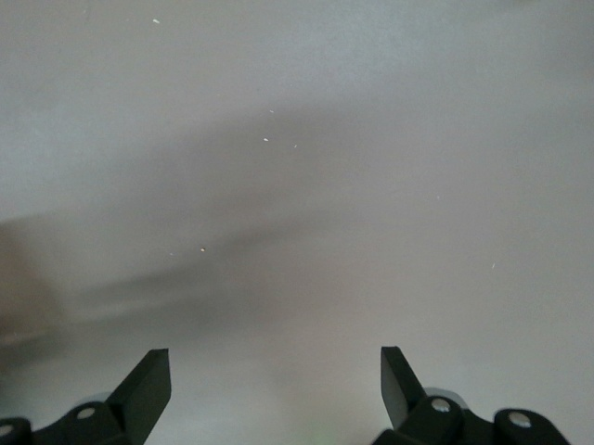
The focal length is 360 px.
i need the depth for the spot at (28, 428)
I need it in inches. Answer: 3.9 in.
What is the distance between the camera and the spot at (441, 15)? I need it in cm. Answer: 37.7 cm.
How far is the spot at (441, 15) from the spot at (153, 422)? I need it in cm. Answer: 43.4 cm.
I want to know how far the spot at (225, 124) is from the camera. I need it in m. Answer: 0.429 m.
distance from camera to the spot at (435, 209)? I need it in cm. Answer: 45.5 cm.
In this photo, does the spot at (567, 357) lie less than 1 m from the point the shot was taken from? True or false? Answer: True.
